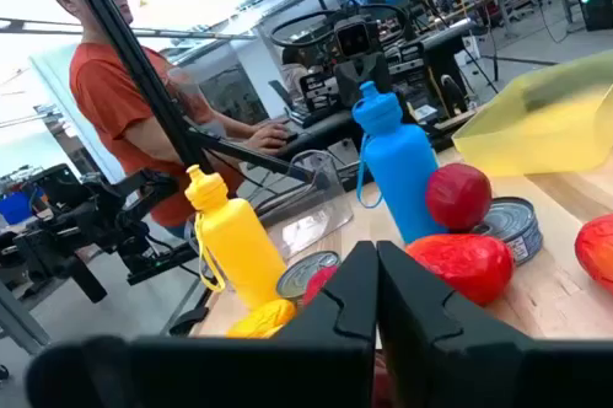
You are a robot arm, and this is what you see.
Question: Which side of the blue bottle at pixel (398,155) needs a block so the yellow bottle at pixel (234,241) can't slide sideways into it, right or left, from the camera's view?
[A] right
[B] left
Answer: [B] left

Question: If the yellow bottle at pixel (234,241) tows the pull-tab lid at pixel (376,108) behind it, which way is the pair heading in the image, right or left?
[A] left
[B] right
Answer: [A] left

